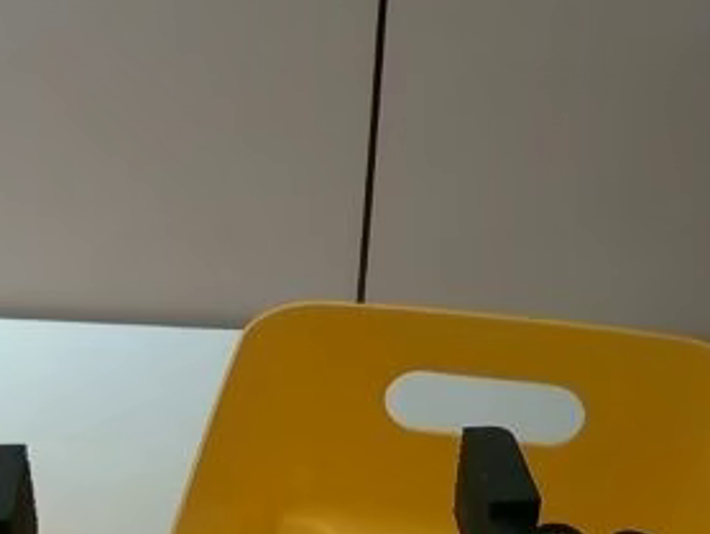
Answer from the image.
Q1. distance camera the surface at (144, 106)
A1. 532 mm

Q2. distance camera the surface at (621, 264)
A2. 600 mm

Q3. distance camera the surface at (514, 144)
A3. 556 mm

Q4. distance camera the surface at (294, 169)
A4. 559 mm

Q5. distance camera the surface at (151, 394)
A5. 542 mm

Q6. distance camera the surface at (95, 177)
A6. 553 mm

